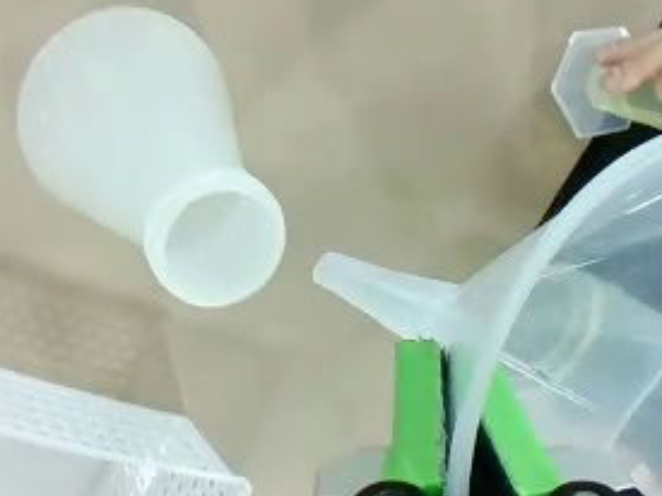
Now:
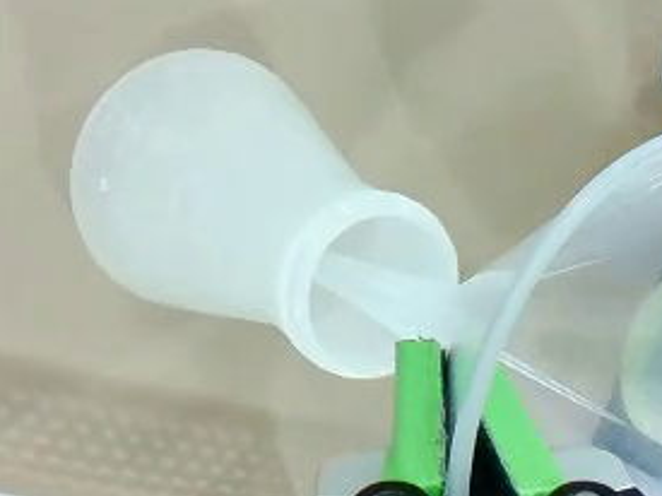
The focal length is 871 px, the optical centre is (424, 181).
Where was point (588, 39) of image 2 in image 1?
[488, 30]
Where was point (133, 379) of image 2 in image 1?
[52, 267]
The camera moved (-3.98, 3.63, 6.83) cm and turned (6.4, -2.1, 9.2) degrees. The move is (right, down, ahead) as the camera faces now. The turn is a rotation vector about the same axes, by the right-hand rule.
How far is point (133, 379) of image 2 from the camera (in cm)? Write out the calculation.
Match in image 1: (52, 267)
Lens distortion: too large to triangulate
Estimated depth ≈ 35.4 cm
